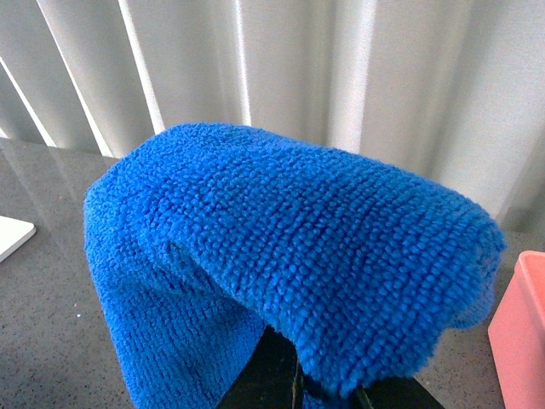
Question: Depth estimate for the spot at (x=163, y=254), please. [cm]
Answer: 7.7 cm

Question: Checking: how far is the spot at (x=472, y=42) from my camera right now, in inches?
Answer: 15.1 in

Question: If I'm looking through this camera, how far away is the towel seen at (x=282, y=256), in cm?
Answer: 6.7 cm

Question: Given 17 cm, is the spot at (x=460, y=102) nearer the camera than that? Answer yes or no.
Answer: No

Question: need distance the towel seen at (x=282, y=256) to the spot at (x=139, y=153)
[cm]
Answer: 5.5 cm

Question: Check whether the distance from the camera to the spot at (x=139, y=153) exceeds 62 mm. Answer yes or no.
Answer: Yes

